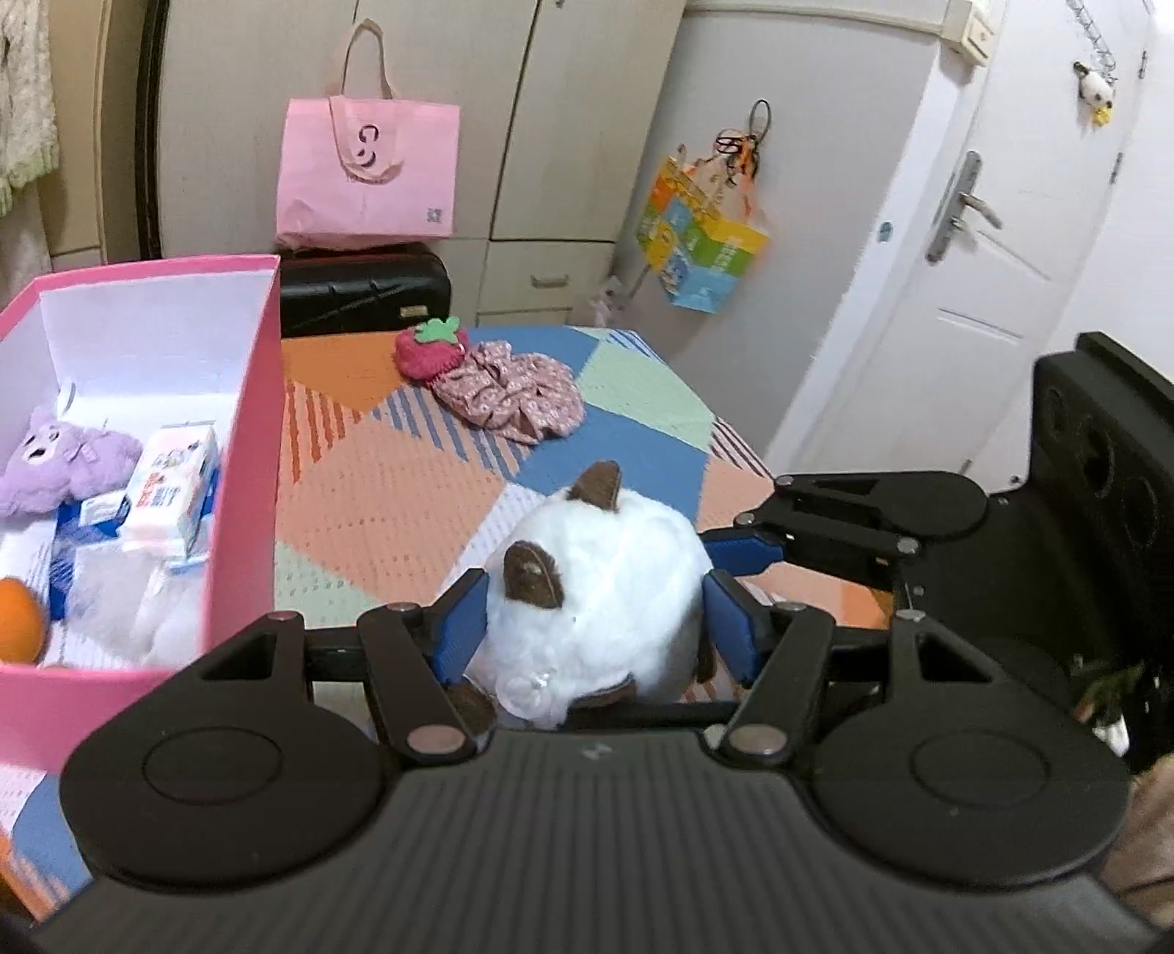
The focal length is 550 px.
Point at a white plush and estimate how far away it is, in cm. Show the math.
Position in the image: (633, 564)
Opposite edges: (489, 591), (700, 630)
Apparent size = √((700 - 489)² + (630 - 591)²) = 215 px
True size ≈ 5.8 cm
Distance from the camera = focal length · true size / apparent size = 550 · 5.8 / 215 = 14.8 cm
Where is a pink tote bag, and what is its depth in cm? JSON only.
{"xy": [368, 170], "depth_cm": 77.1}
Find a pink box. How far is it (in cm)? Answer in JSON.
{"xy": [148, 346], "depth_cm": 27.9}
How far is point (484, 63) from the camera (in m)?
0.831
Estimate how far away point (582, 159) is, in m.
1.084
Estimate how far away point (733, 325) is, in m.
1.002
